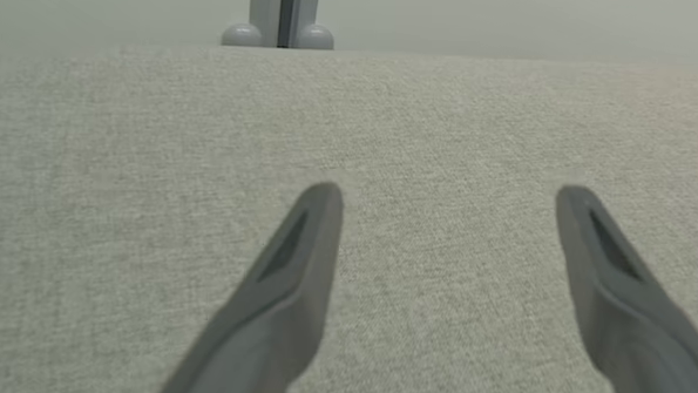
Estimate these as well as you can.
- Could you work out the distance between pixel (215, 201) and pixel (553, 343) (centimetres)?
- approx. 12.3 cm
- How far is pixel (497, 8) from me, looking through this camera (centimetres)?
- approx. 66.5 cm
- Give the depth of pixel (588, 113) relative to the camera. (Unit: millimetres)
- approx. 307 mm
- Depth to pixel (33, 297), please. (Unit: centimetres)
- approx. 17.2 cm
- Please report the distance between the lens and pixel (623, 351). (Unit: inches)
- approx. 2.8 in
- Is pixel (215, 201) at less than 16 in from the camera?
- yes
